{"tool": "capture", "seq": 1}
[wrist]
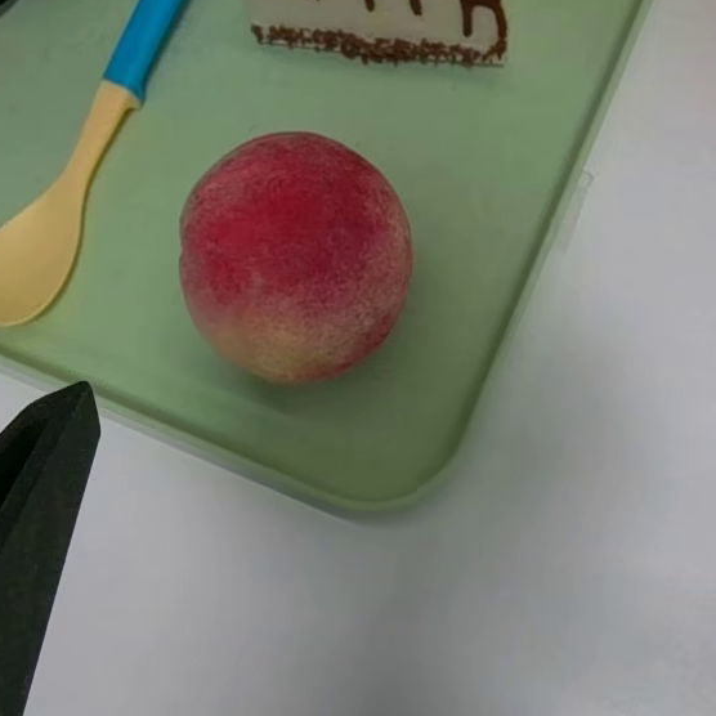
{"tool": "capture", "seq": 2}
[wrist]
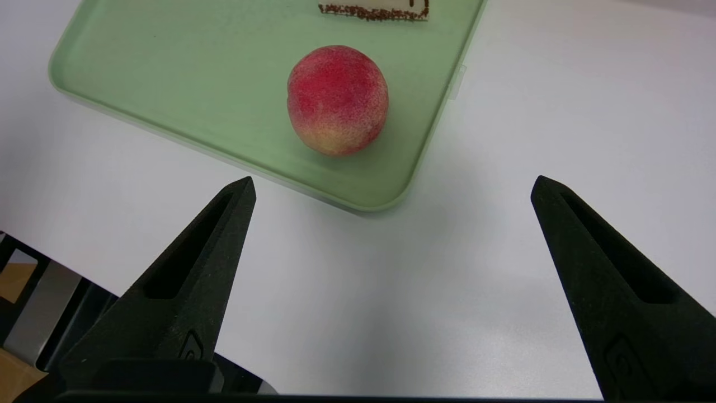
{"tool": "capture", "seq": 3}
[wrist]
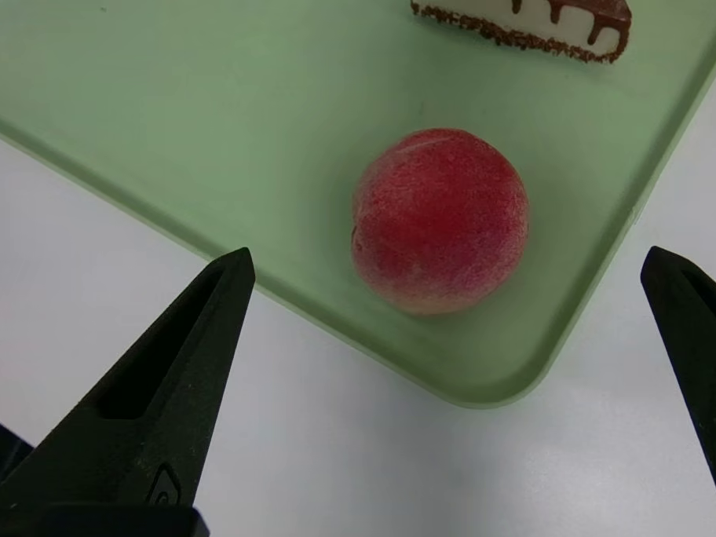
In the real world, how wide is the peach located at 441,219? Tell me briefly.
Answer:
The peach located at 441,219: about 2.6 inches.
